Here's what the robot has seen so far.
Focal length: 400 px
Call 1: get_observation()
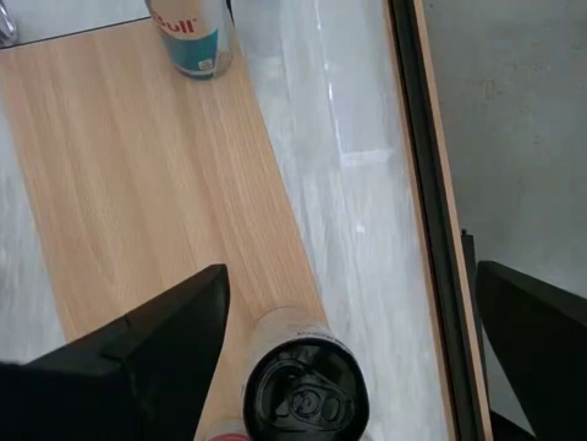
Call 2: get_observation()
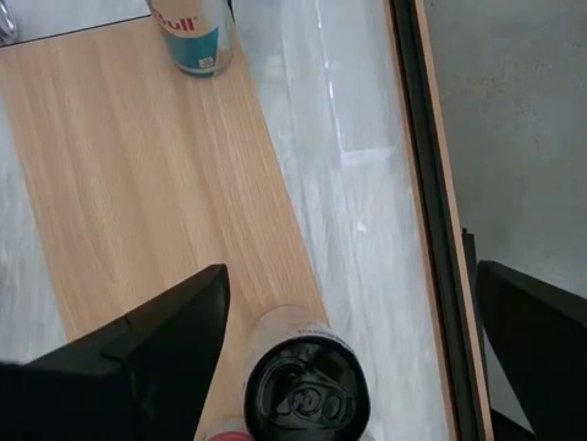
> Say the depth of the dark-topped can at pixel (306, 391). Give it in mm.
164 mm
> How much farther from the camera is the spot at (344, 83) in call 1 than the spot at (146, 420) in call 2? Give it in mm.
332 mm
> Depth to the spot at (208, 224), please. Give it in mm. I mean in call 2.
327 mm
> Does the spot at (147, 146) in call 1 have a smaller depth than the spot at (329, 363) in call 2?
Nope
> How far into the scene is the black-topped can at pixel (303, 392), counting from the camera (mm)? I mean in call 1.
164 mm
